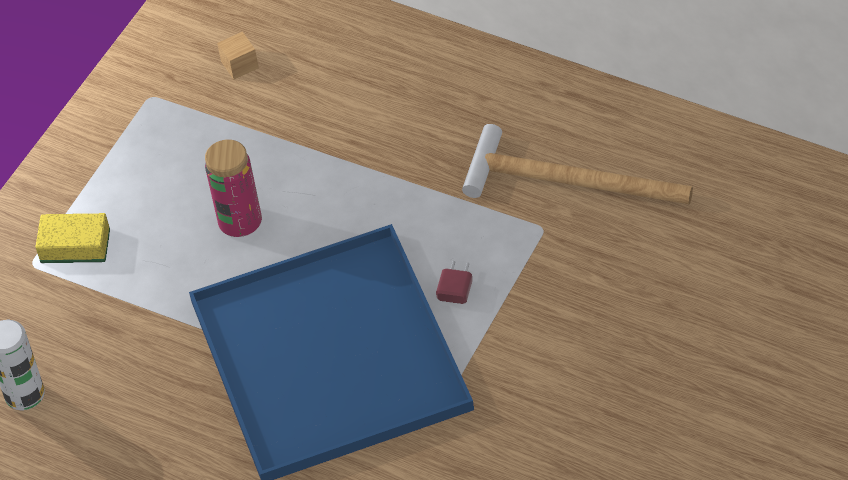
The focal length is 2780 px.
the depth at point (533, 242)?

12.1 ft

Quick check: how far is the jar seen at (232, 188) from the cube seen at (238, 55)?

1.0 ft

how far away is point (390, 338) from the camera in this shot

11.8 ft

